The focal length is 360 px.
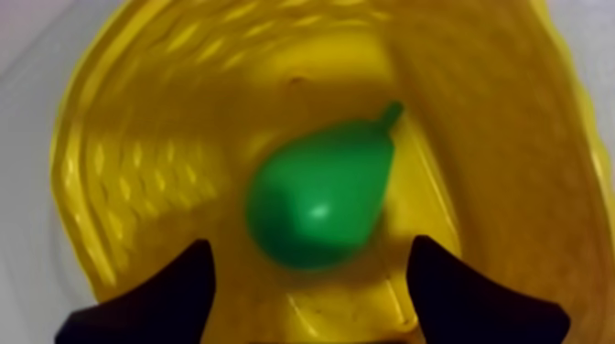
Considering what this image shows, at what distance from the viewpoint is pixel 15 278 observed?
311 mm

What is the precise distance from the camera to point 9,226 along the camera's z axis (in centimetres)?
30.3

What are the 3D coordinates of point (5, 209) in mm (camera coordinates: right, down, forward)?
(-357, 41, 303)

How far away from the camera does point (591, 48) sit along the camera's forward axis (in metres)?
0.168

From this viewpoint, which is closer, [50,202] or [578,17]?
[578,17]

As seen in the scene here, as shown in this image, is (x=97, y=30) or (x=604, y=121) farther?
(x=97, y=30)

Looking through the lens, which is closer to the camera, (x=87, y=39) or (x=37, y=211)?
(x=87, y=39)

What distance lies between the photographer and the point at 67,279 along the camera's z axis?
0.282 meters

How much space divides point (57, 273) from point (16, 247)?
88 millimetres

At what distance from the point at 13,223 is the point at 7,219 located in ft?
0.047

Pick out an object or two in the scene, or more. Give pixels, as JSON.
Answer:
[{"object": "pear", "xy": [321, 197]}]

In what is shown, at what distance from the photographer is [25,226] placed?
29.3 cm

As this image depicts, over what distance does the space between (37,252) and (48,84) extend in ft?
0.584

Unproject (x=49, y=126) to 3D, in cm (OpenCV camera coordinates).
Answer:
(-24.5, -4.6, 26.9)

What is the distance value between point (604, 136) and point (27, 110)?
49.8 centimetres

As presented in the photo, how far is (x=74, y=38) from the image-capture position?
253mm

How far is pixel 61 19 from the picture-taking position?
251 mm

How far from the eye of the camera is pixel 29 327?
31.2 cm
